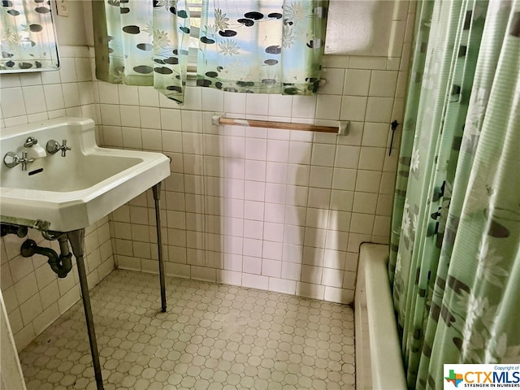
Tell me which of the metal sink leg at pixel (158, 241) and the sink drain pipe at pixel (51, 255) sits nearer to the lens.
sink drain pipe
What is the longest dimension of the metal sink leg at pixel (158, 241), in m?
0.61
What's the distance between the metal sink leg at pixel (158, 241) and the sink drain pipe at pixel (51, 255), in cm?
52
